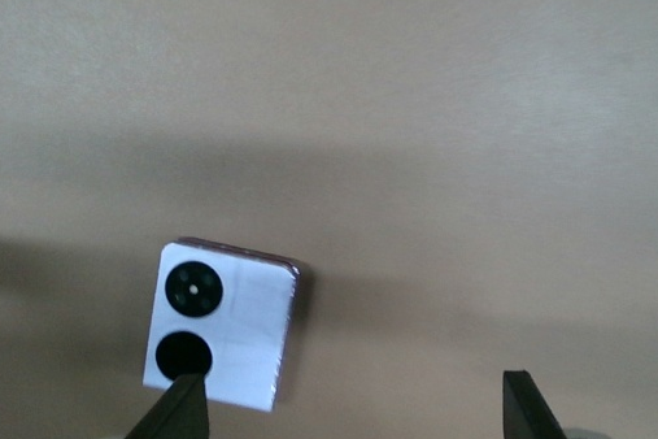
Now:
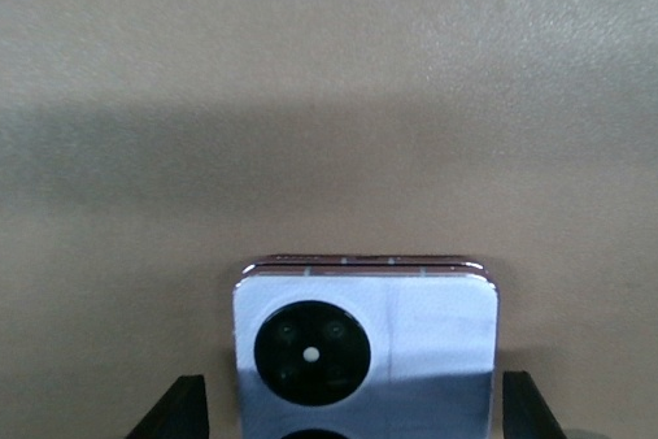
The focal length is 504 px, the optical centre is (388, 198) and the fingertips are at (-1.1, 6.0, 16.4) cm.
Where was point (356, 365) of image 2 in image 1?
[214, 299]
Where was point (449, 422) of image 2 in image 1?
[259, 343]
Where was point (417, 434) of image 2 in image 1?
[241, 345]
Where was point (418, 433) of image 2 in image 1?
[241, 344]
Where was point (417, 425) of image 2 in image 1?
[241, 340]
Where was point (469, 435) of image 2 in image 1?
[267, 352]
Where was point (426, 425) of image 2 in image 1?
[246, 341]
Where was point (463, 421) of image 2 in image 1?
[267, 344]
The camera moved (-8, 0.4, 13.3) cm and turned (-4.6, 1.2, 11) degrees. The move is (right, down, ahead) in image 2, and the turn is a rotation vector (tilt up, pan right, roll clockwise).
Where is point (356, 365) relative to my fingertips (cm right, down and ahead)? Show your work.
Match in image 1: (214, 299)
Lens distortion: small
With the camera's turn undone = (214, 299) rotated by (4.6, -1.2, -11) degrees = (223, 290)
Parallax in x = 223 − 356 = -133 px
Pixels from centre = 223 − 388 = -165 px
Depth = (focal length × move right − pixels from centre × move ahead) ÷ parallax = (504 × (-8) − (-165) × 13.3) ÷ (-133) = (-4032 − (-2194.5)) ÷ (-133) = -1837.5 ÷ (-133) = 13.8 cm
Right of the camera = (x − centre x) × depth ÷ focal length = (356 − 388) × 13.8 ÷ 504 = -0.9 cm
Down from the camera = (y − centre y) × depth ÷ focal length = (365 − 198) × 13.8 ÷ 504 = 4.6 cm
From the fingertips = (right, down, depth) − fingertips = (-0.9, 4.6, 13.8) − (-1.1, 6.0, 16.4) = (0.2, -1.4, -2.6) cm
Is that point where the fingertips would close? maybe
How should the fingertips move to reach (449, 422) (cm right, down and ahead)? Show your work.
Match in image 1: (259, 343)
Lens distortion: small
With the camera's turn undone = (259, 343) rotated by (4.6, -1.2, -11) degrees = (276, 323)
Parallax in x = 276 − 449 = -173 px
Pixels from centre = 276 − 388 = -112 px
Depth = (focal length × move right − pixels from centre × move ahead) ÷ parallax = (504 × (-8) − (-112) × 13.3) ÷ (-173) = (-4032 − (-1489.6)) ÷ (-173) = -2542.4 ÷ (-173) = 14.7 cm
Right of the camera = (x − centre x) × depth ÷ focal length = (449 − 388) × 14.7 ÷ 504 = 1.8 cm
Down from the camera = (y − centre y) × depth ÷ focal length = (422 − 198) × 14.7 ÷ 504 = 6.5 cm
From the fingertips = (right, down, depth) − fingertips = (1.8, 6.5, 14.7) − (-1.1, 6.0, 16.4) = (2.9, 0.5, -1.7) cm
Is that point where the fingertips would close? maybe
